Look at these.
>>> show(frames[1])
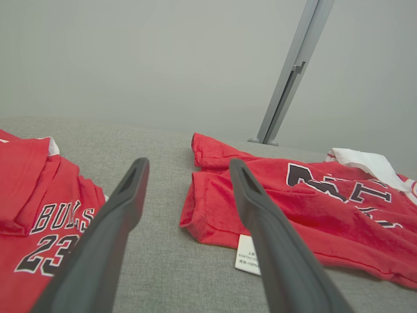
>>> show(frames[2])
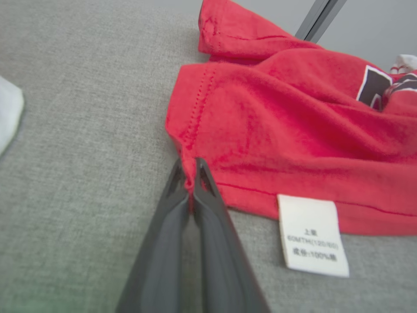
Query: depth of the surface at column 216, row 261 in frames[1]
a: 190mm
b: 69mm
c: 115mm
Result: a
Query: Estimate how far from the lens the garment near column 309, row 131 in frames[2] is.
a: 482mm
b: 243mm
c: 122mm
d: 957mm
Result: c
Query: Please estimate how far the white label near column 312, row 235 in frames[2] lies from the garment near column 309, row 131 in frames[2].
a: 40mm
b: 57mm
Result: b
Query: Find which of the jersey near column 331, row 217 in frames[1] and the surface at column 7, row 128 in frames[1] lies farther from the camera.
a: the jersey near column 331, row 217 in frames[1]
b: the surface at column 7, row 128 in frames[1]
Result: b
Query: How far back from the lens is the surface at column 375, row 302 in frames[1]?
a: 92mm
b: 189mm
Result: b
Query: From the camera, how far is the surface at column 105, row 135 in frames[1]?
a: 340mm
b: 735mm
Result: a
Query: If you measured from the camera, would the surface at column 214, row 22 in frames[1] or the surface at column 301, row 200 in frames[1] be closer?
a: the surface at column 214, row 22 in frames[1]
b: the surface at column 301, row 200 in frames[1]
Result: b
